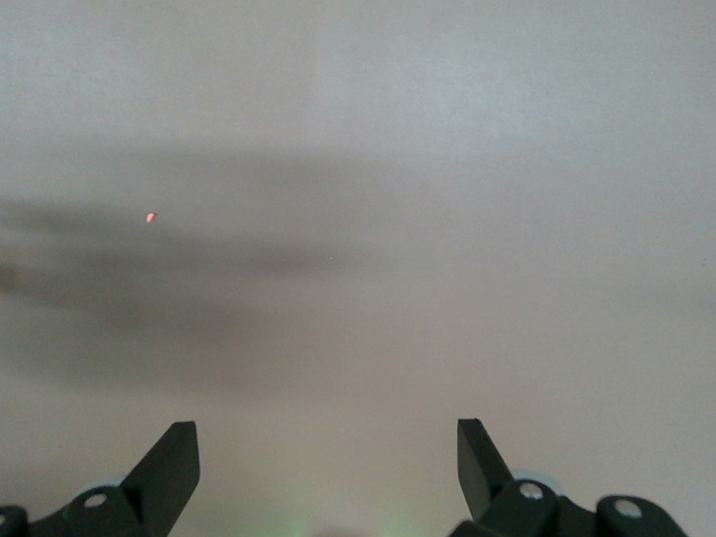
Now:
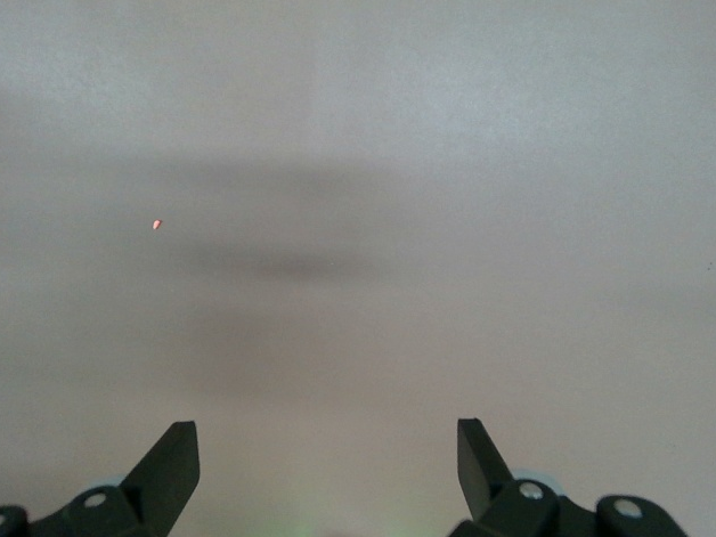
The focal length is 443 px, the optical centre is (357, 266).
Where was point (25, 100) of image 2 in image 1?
[10, 86]
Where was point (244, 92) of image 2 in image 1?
[242, 82]
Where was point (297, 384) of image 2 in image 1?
[293, 380]
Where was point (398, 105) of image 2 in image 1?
[400, 98]
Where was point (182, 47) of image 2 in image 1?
[178, 34]
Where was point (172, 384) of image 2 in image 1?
[166, 381]
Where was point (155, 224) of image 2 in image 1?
[149, 217]
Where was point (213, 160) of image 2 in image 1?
[210, 151]
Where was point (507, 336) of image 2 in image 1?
[506, 332]
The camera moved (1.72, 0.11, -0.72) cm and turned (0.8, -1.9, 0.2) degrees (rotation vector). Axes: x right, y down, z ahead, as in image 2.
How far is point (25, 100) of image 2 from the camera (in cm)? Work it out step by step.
Match in image 1: (10, 86)
Lens distortion: small
Corrected for the turn = (10, 86) rotated by (-0.8, 1.9, -0.2) degrees = (34, 99)
Parallax in x = 34 − 25 = 9 px, too small to triangulate
Depth by eye ≈ 52.3 cm
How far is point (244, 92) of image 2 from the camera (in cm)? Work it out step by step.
Match in image 1: (242, 82)
Lens distortion: small
Corrected for the turn = (242, 82) rotated by (-0.8, 1.9, -0.2) degrees = (258, 91)
Parallax in x = 258 − 244 = 14 px
Pixels from centre = 258 − 357 = -99 px
Depth = (focal length × move right − pixels from centre × move ahead) ÷ parallax = (443 × 1.72 − (-99) × (-0.72)) ÷ 14 = (761.96 − 71.28) ÷ 14 = 690.68 ÷ 14 = 49.3 cm
